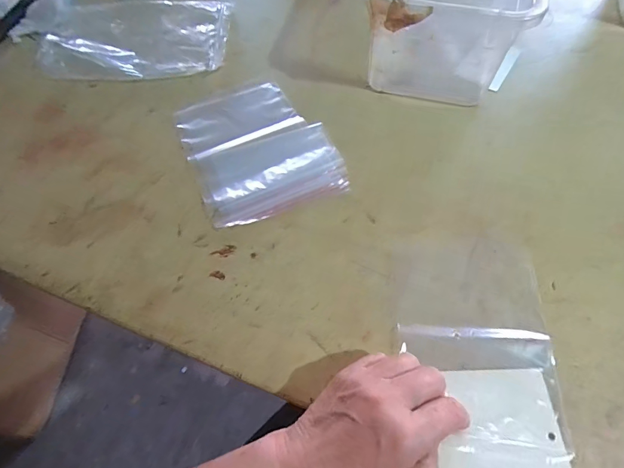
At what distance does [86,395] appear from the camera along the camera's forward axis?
3.350 feet

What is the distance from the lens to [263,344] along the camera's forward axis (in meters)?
0.341

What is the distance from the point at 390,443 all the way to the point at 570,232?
0.946 feet

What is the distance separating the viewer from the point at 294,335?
344 mm

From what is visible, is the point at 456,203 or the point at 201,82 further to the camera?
the point at 201,82

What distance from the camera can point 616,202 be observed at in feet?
1.330

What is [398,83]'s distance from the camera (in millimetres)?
499

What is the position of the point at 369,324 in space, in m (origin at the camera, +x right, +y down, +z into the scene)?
(0.050, 0.080, 0.348)

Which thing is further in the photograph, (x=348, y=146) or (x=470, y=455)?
(x=348, y=146)

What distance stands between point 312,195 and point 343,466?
0.254 meters

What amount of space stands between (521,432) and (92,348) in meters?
1.103

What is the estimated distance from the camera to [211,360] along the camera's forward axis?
336 mm

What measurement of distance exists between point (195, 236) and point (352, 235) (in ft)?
0.520

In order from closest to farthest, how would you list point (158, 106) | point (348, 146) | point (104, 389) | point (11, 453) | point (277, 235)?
point (277, 235) < point (348, 146) < point (158, 106) < point (11, 453) < point (104, 389)

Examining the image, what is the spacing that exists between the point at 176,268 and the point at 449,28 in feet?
1.617

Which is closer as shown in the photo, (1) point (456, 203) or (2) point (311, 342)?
(2) point (311, 342)

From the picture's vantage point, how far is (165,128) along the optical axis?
476mm

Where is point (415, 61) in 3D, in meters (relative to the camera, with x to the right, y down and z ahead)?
(0.138, -0.230, 0.522)

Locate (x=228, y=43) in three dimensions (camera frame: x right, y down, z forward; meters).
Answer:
(-0.116, -0.266, 0.552)

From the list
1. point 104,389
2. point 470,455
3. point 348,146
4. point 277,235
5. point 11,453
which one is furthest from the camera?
point 104,389

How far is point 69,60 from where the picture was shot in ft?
1.763

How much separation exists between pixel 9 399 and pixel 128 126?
29.18 inches

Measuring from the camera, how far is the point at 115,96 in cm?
52.0
